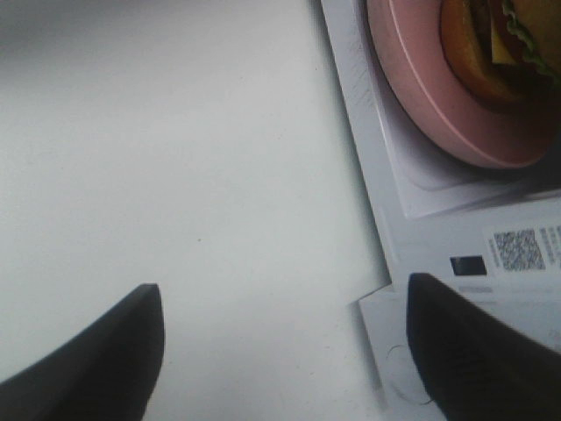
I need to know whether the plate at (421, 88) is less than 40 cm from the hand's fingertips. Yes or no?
Yes.

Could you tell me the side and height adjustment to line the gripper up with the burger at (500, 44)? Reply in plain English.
I'd say 15 cm right and 7 cm up.

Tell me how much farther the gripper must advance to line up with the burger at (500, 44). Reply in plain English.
22 cm along the approach axis.

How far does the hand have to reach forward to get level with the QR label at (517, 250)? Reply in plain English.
Something like 9 cm.

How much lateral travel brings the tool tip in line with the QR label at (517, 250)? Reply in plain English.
Close to 11 cm right.

